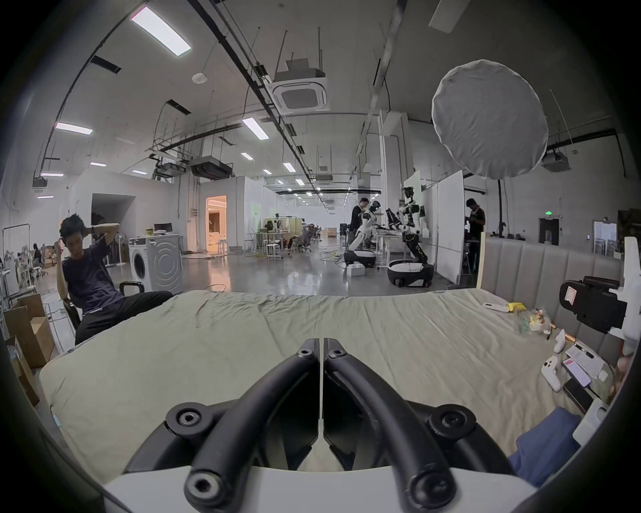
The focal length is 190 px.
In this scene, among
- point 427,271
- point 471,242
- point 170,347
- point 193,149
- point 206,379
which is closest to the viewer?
point 206,379

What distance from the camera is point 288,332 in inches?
26.07

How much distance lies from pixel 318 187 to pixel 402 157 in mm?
3602

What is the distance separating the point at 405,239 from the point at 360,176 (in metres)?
5.397

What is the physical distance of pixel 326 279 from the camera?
3.334m

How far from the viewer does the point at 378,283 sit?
117.46 inches

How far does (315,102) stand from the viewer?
2753 mm

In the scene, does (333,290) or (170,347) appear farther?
(333,290)

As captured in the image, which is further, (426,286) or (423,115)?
(423,115)

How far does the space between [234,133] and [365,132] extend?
469.1 centimetres

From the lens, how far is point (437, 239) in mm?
3191

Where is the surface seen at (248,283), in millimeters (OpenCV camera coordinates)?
(-1263, 447, 3157)

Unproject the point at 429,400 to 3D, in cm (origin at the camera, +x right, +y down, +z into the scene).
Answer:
(25.1, 32.9, 30.9)

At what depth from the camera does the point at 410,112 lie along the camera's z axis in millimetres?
4682

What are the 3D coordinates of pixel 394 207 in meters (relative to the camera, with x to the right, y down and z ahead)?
(2.316, -1.574, 5.546)

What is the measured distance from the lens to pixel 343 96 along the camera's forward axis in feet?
14.174

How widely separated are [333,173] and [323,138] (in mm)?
1574

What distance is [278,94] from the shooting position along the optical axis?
7.902ft

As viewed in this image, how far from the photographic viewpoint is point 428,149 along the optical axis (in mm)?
5821

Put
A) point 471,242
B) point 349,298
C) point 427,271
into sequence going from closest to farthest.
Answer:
point 349,298 → point 427,271 → point 471,242

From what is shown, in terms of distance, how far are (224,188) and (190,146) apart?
7.471 ft

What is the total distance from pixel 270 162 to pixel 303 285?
649.4cm

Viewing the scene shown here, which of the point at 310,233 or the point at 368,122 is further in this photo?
the point at 310,233
